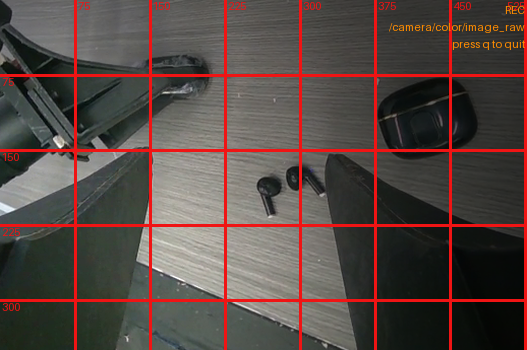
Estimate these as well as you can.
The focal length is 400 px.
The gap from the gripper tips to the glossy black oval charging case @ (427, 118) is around 13.6 cm.
